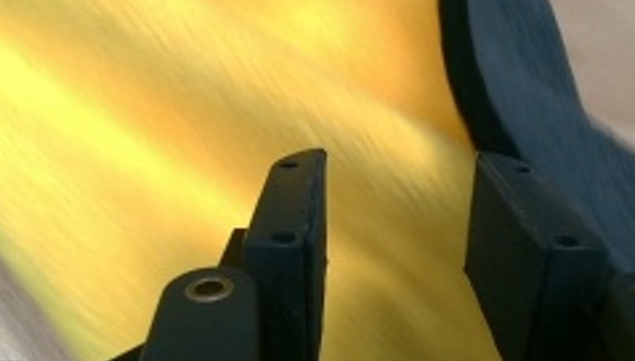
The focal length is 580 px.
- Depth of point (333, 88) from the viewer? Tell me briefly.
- Point (333, 88) lies at roughly 14.1 cm from the camera.
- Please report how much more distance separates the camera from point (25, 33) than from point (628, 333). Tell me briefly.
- From the viewpoint, point (25, 33) is farther than point (628, 333) by approximately 8.8 cm.
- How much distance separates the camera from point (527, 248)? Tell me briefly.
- Along the camera's viewing axis, point (527, 248) is 7.6 cm out.
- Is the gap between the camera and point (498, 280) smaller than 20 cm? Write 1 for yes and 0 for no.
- 1
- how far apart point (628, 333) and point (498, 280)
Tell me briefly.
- Point (498, 280) lies at a distance from point (628, 333) of about 2.6 cm.
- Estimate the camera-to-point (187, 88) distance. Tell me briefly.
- The range from the camera to point (187, 88) is 14.9 cm.
